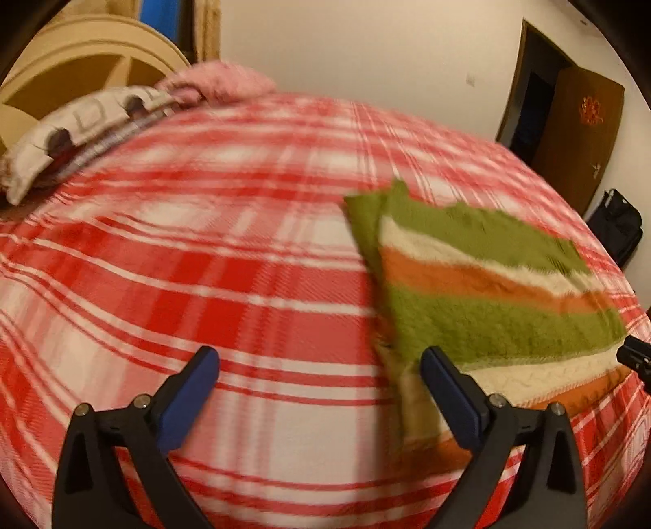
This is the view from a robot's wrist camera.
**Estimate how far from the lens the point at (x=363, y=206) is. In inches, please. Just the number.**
8.9

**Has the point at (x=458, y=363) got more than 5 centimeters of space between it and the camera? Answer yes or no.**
yes

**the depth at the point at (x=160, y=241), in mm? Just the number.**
184

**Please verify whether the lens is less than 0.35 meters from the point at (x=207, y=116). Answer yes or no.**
no

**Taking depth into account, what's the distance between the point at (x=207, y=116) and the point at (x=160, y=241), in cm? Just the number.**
53.6

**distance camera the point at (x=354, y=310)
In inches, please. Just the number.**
6.3

